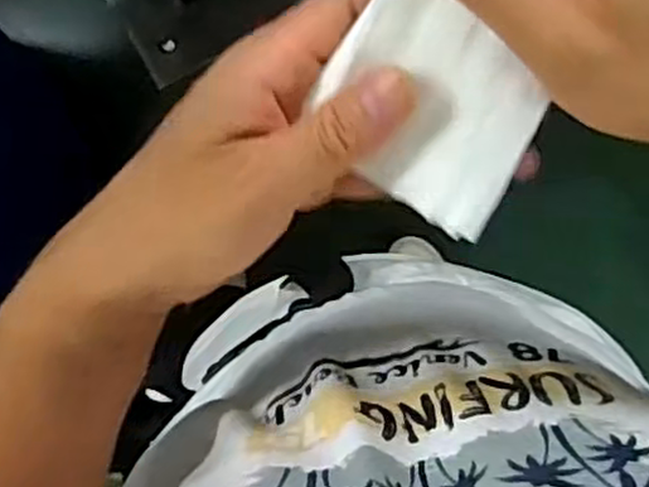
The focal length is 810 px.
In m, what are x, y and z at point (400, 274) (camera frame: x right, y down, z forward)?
(0.050, 0.018, 0.529)

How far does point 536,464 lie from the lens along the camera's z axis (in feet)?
0.950

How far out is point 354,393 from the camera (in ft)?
1.181

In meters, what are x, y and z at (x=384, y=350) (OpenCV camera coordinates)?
(0.030, 0.048, 0.392)

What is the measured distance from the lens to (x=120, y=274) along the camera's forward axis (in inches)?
11.96

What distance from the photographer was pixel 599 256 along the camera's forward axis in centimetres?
136.4

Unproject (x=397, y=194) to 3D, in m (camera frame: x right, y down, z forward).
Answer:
(0.027, -0.018, 0.298)

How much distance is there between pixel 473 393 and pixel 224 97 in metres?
0.158

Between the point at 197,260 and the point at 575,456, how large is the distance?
14.6cm

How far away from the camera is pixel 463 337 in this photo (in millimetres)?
390

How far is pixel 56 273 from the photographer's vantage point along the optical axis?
1.029ft

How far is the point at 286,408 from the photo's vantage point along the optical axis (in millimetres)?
373

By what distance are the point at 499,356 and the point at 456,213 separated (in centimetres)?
10.1

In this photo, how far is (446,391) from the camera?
0.345 metres

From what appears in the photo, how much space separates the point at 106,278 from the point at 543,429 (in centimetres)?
16.8

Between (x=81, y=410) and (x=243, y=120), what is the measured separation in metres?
0.144

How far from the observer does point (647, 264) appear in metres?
1.328

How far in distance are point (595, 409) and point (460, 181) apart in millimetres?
107
